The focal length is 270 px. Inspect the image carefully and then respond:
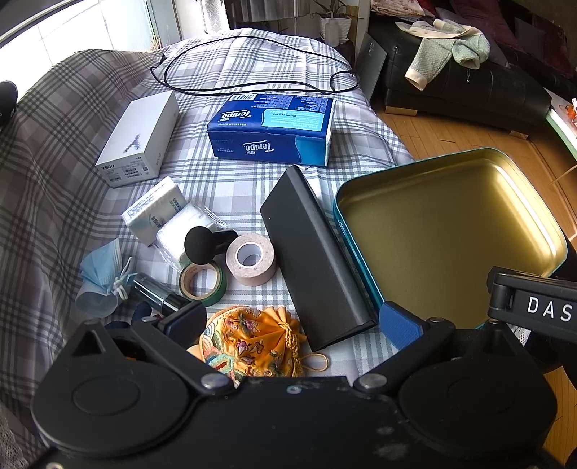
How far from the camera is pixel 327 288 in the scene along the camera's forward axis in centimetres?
21.0

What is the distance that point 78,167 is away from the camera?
0.976ft

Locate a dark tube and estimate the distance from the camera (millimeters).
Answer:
(155,292), 234 millimeters

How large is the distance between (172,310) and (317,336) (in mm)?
134

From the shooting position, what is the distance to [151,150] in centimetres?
32.5

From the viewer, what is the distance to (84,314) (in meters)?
0.241

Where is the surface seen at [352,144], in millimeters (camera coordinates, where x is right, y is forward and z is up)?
(81, 365, 135)

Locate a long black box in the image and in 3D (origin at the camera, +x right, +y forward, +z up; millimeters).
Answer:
[314, 253], at (16, 224, -12)

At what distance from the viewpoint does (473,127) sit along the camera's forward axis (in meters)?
1.024

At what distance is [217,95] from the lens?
1.477 ft

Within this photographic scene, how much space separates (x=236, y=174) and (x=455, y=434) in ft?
1.139

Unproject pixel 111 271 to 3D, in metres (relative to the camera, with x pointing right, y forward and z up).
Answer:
(-0.189, 0.229, -0.034)

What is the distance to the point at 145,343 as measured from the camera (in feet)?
0.241

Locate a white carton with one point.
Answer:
(137, 141)

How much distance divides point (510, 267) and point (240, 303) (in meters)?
0.322

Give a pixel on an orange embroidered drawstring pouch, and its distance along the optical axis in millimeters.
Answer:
(252,339), 191 millimeters

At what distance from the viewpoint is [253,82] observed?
0.471 metres

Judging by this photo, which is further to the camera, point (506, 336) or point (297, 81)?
point (297, 81)

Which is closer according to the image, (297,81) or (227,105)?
(227,105)

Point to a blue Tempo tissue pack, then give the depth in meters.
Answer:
[271, 126], 0.300 meters

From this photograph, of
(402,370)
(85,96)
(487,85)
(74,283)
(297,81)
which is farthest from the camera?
(487,85)

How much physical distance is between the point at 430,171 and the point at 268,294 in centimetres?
25.6

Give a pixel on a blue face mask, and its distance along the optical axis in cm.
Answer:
(101, 274), 22.4 cm
